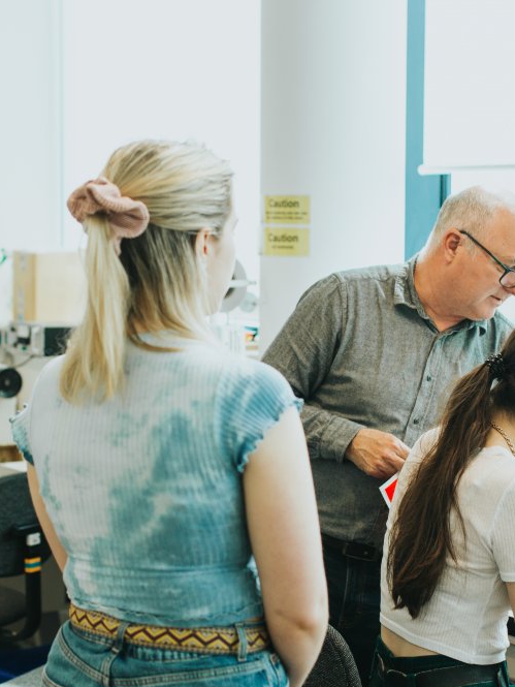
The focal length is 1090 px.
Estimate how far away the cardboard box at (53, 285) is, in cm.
435.2
